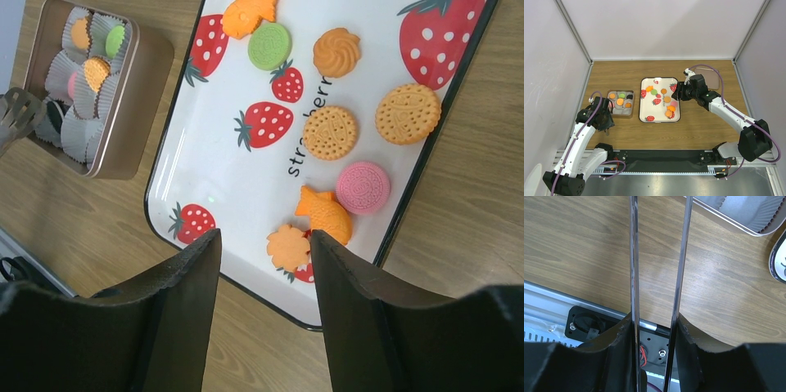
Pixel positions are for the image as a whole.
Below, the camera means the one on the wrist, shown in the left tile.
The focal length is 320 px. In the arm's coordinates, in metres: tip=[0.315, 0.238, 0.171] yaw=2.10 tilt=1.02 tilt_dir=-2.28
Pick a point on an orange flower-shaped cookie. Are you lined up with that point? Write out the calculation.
Orange flower-shaped cookie: at (289, 247)
Where the gripper would land if lowered vertically: (338, 225)
Error right in the picture ≈ -0.046 m
Error up in the picture ≈ -0.021 m
Picture right, in the arm's axes = (cos(yaw), sin(yaw)) = (cos(2.10), sin(2.10)) = (-0.505, 0.863)
Picture up, in the arm's axes = (-sin(yaw), cos(yaw)) = (-0.863, -0.505)
Move = error right · picture right + error up · picture up = -0.046 · (-0.505, 0.863) + (-0.021) · (-0.863, -0.505) = (0.041, -0.029) m
Target = tip + move = (0.315, 0.238) + (0.041, -0.029) = (0.356, 0.209) m
Distance to move = √(0.041² + (-0.029)²) = 0.050 m
Lined up (within 0.02 m)? 0.050 ≥ 0.02, so no
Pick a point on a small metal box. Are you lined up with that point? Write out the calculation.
Small metal box: at (140, 106)
Where the gripper would land if lowered vertically: (338, 225)
Error right in the picture ≈ -0.223 m
Error up in the picture ≈ 0.133 m
Picture right, in the arm's axes = (cos(yaw), sin(yaw)) = (cos(2.10), sin(2.10)) = (-0.505, 0.863)
Picture up, in the arm's axes = (-sin(yaw), cos(yaw)) = (-0.863, -0.505)
Move = error right · picture right + error up · picture up = -0.223 · (-0.505, 0.863) + 0.133 · (-0.863, -0.505) = (-0.002, -0.260) m
Target = tip + move = (0.315, 0.238) + (-0.002, -0.260) = (0.313, -0.022) m
Distance to move = √((-0.002)² + (-0.260)²) = 0.260 m
Lined up (within 0.02 m)? 0.260 ≥ 0.02, so no
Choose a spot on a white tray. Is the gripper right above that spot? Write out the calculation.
White tray: at (221, 163)
Where the gripper would land if lowered vertically: (338, 225)
Error right in the picture ≈ -0.128 m
Error up in the picture ≈ 0.063 m
Picture right, in the arm's axes = (cos(yaw), sin(yaw)) = (cos(2.10), sin(2.10)) = (-0.505, 0.863)
Picture up, in the arm's axes = (-sin(yaw), cos(yaw)) = (-0.863, -0.505)
Move = error right · picture right + error up · picture up = -0.128 · (-0.505, 0.863) + 0.063 · (-0.863, -0.505) = (0.010, -0.142) m
Target = tip + move = (0.315, 0.238) + (0.010, -0.142) = (0.325, 0.096) m
Distance to move = √(0.010² + (-0.142)²) = 0.142 m
Lined up (within 0.02 m)? 0.142 ≥ 0.02, so no
